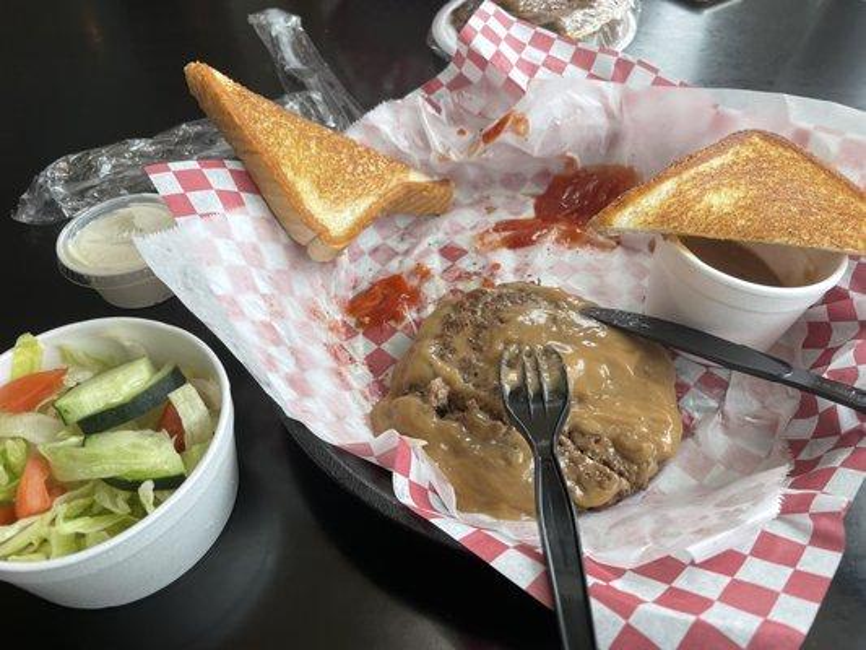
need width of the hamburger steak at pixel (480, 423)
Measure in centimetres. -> roughly 11.7 centimetres
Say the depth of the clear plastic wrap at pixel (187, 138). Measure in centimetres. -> Approximately 54.3 centimetres.
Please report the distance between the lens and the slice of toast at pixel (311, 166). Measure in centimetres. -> 47.7 centimetres from the camera.
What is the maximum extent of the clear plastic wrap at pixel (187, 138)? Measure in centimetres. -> Estimated 18.1 centimetres.
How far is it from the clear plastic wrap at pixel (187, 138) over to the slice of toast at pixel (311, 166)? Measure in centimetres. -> Somewhere around 10.2 centimetres.
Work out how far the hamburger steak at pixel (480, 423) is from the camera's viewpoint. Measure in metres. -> 0.395 metres from the camera.
